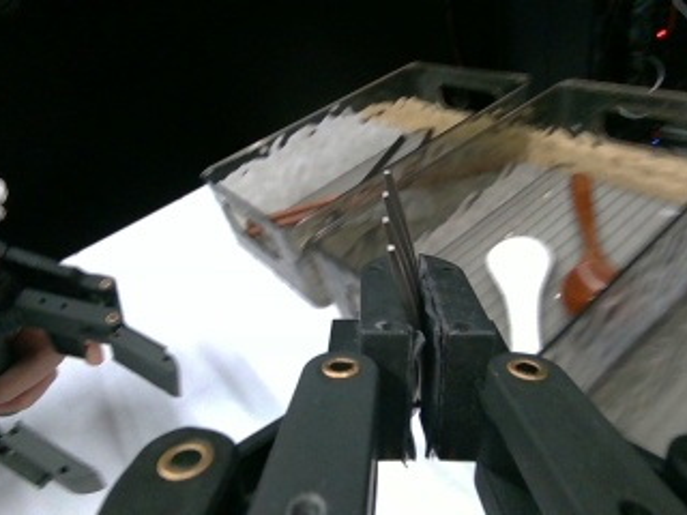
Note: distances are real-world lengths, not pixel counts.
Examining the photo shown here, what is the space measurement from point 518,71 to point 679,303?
1.280 m

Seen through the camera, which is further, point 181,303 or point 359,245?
point 181,303

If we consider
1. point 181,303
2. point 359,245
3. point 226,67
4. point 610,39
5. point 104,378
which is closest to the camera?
point 359,245

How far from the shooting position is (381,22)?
111.9 cm

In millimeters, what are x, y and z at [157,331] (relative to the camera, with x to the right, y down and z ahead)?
(-151, 60, 385)

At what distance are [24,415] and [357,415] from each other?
0.389 meters

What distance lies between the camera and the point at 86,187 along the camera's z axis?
2.393ft

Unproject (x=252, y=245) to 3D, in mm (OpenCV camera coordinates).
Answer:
(-78, -10, 407)

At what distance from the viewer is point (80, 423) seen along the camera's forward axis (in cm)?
32.8

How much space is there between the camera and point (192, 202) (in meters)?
0.556

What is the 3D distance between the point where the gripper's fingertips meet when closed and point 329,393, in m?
0.056

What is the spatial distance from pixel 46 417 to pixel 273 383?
17.5 centimetres

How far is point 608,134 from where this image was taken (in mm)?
376

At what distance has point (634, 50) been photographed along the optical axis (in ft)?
4.701

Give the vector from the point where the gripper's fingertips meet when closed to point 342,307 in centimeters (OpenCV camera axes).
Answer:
(-1.3, 2.6, 19.0)

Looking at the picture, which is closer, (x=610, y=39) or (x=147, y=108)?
(x=147, y=108)

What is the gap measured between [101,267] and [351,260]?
0.315 m

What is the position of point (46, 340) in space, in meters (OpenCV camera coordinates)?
(-0.164, 0.046, 0.263)

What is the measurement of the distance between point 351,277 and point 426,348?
176 mm

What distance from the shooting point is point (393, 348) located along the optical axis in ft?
0.234

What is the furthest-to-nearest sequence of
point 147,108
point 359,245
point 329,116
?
point 147,108
point 329,116
point 359,245

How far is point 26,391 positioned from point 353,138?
0.358 metres

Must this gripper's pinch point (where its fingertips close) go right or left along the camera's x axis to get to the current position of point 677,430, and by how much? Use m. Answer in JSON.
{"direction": "right", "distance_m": 0.146}

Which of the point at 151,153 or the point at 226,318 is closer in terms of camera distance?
the point at 226,318

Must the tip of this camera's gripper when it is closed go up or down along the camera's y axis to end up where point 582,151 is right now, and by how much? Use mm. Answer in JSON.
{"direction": "up", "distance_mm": 97}

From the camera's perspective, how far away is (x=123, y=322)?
236mm

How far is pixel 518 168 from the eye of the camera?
0.383 m
